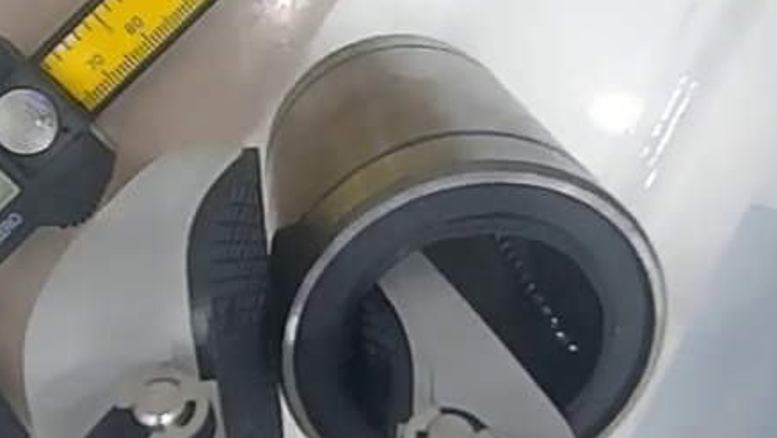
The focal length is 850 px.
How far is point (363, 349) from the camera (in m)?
0.124
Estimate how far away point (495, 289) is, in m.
0.141
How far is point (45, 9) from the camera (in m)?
0.161
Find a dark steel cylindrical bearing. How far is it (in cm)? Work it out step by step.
Position in the image: (399, 146)
Edge pixels: (276, 279), (630, 215)
Size in the image = √((630 - 276)² + (279 - 215)²) = 360 px
True size ≈ 5.1 cm
Depth = focal length · true size / size in the image = 850 · 5.1 / 360 = 12.0 cm
